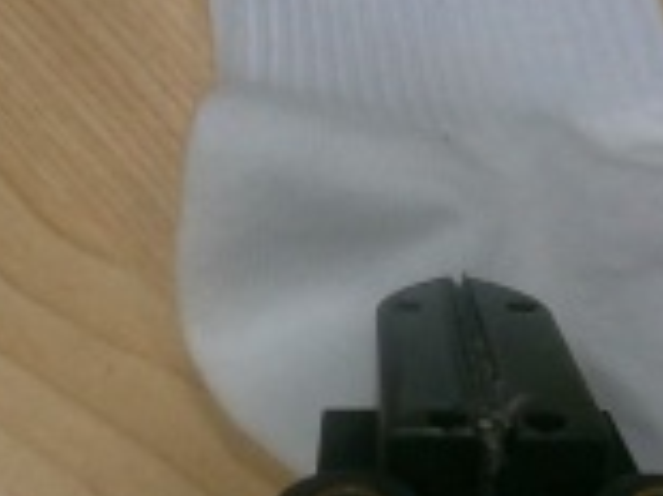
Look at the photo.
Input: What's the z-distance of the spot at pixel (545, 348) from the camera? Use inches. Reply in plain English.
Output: Relative to the camera, the spot at pixel (545, 348) sits at a depth of 3.5 inches.
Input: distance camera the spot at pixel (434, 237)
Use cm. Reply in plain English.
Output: Seen from the camera, the spot at pixel (434, 237) lies at a depth of 12.1 centimeters.
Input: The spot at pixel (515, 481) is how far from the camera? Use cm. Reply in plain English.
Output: The estimated depth of the spot at pixel (515, 481) from the camera is 7.5 centimeters.
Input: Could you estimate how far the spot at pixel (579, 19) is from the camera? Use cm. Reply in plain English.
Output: The distance from the camera to the spot at pixel (579, 19) is 15.4 centimeters.
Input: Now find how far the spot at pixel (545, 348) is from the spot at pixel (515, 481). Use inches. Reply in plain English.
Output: The estimated distance from the spot at pixel (545, 348) to the spot at pixel (515, 481) is 0.7 inches.
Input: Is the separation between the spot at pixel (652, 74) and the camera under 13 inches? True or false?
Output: True.
